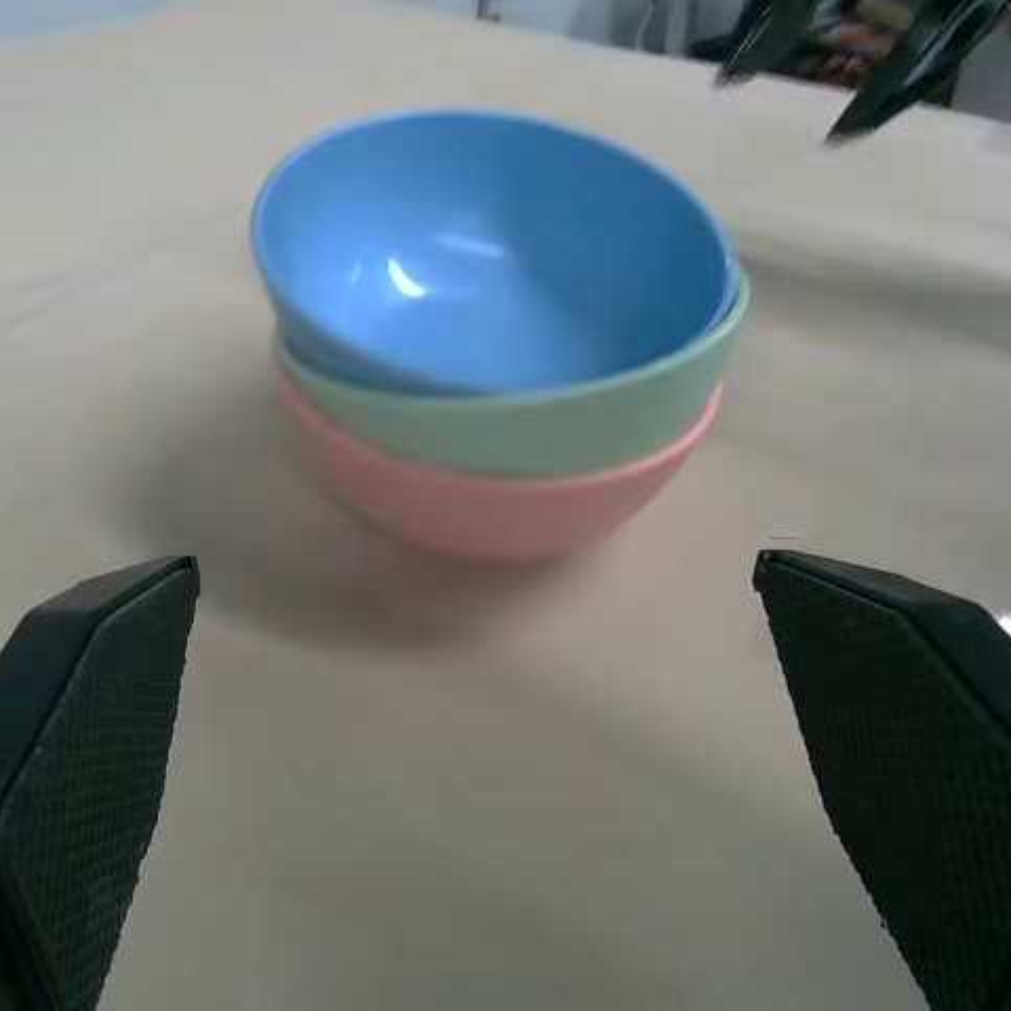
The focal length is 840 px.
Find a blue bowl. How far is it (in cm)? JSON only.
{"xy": [451, 253], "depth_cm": 28.7}
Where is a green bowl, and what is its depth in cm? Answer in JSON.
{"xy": [592, 426], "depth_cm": 19.3}
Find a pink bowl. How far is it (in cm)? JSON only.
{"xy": [447, 510], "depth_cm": 21.8}
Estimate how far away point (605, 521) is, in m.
0.22
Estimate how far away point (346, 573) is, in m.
0.24
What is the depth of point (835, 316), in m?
0.37
